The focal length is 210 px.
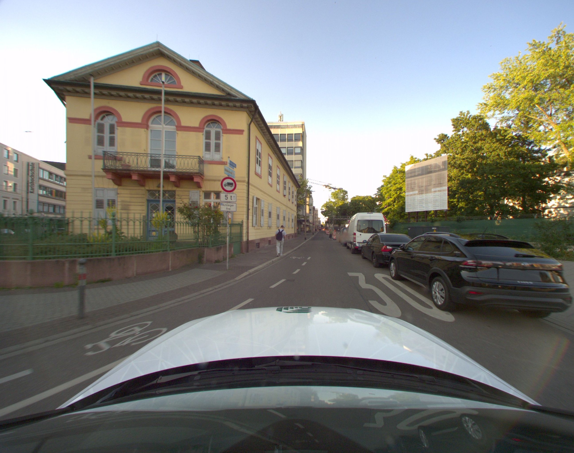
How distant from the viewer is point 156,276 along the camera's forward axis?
20.6 ft

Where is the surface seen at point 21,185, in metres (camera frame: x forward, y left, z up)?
(41.24, 51.75, 7.60)

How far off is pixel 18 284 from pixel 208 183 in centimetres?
855

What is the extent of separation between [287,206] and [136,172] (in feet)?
61.4

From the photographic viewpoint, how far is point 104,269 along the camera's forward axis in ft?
18.9

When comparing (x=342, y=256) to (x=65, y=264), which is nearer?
(x=65, y=264)

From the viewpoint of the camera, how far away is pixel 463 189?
30.7 metres

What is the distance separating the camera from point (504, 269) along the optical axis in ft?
11.4

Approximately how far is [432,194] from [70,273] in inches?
1179

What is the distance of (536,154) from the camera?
24.9 m

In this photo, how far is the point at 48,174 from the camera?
49.1 metres

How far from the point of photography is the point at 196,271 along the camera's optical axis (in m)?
7.10

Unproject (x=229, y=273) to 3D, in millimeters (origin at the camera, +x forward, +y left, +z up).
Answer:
(7354, 2108, -1625)

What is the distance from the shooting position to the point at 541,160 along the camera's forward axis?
27527 mm

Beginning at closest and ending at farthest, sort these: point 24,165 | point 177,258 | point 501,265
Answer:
point 501,265 < point 177,258 < point 24,165

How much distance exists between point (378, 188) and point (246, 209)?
49.4 metres

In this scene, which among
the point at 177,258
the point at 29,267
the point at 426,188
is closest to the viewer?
the point at 29,267

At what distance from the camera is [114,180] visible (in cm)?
1150

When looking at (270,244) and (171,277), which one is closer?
(171,277)

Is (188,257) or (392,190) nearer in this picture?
(188,257)

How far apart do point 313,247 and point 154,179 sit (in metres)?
12.1

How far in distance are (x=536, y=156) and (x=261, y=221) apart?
107 ft

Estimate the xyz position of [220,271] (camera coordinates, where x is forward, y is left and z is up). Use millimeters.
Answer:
(7412, 2454, -1575)
